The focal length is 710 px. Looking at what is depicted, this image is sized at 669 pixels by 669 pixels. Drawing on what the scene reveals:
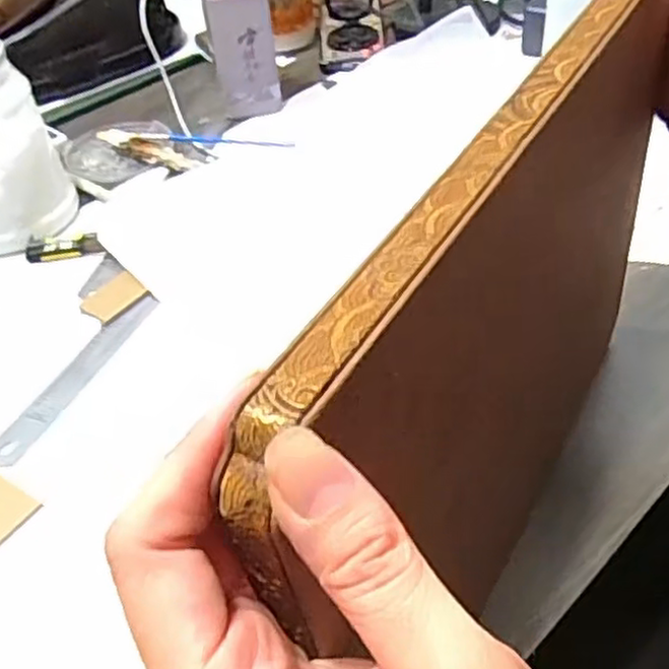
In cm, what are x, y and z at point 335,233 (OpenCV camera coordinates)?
(0.3, -11.0, 81.1)

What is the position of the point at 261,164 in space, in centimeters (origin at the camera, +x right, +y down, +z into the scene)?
(-7.1, -16.7, 73.5)

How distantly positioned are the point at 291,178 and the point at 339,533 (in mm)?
652

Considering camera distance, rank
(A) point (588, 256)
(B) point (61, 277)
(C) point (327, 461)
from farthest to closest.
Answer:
(B) point (61, 277) > (A) point (588, 256) > (C) point (327, 461)

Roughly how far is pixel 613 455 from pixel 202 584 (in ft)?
1.07

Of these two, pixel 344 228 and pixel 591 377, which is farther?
pixel 344 228

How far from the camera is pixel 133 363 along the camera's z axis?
51.7 cm

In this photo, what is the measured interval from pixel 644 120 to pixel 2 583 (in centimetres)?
43.4

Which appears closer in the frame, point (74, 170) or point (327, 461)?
point (327, 461)

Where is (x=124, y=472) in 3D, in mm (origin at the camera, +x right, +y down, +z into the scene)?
(-133, 89, 454)

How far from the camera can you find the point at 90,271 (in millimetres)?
605

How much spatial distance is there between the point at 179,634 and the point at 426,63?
2.525 ft

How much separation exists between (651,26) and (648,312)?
0.705ft

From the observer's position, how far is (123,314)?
0.55 metres

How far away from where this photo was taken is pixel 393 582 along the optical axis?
131 millimetres

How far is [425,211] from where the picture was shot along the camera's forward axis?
19.4 cm

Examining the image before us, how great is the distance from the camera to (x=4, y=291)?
60.3 cm

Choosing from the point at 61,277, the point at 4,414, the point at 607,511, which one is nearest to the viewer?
the point at 607,511

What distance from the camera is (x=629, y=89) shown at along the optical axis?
36.3 cm

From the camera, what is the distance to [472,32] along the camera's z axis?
800 millimetres

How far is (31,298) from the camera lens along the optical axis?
0.60 metres

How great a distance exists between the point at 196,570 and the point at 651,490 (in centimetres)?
32.1

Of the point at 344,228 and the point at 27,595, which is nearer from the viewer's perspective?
the point at 27,595
